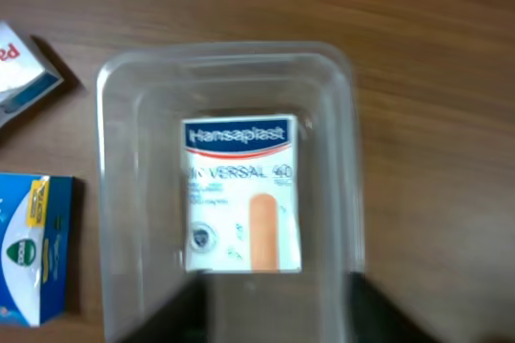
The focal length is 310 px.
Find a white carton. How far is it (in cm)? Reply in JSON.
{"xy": [238, 152], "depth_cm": 20.9}
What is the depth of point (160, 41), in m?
0.25
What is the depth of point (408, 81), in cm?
26.3
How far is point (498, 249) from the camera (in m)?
0.27
